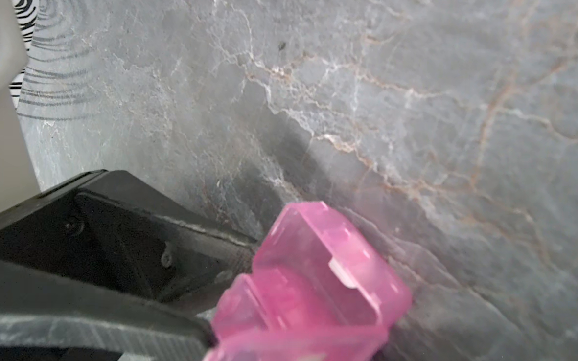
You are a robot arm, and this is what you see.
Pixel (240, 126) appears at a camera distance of 140 mm.
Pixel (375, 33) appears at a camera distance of 98 mm.
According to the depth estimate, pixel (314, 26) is 114 mm from the camera.
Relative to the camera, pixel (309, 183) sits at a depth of 114 mm.
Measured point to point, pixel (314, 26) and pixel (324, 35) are 6 mm apart.
